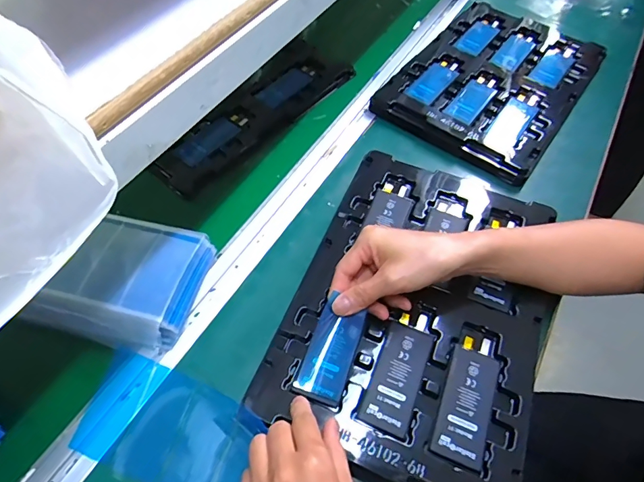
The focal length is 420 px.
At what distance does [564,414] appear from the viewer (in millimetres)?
544

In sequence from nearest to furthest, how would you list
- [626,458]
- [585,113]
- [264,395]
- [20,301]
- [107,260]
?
[20,301] < [264,395] < [107,260] < [626,458] < [585,113]

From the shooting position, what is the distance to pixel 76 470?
351mm

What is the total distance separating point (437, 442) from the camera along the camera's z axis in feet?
1.127

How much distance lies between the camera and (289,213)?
0.502m

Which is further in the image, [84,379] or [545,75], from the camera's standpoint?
[545,75]

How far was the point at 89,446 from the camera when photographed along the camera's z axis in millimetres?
360

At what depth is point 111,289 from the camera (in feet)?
1.296

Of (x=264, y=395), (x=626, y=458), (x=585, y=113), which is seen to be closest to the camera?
(x=264, y=395)

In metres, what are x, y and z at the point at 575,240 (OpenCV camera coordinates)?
(0.233, 0.000, 0.383)

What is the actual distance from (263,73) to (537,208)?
1.331 ft

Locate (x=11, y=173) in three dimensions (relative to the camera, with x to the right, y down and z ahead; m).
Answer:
(-0.144, -0.031, 0.194)

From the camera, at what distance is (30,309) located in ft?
1.287

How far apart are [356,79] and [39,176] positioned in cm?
52.8

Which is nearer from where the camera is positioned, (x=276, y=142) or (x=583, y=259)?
(x=583, y=259)

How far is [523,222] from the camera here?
0.464m

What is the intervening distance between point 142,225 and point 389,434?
1.031 ft

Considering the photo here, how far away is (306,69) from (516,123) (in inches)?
12.14

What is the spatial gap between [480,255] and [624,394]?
0.347 meters

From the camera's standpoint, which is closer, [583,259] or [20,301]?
[20,301]

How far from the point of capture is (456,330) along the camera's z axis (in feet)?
1.295

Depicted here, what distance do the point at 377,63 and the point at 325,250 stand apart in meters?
0.366

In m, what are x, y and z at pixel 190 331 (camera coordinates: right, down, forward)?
(-0.131, 0.090, 0.416)
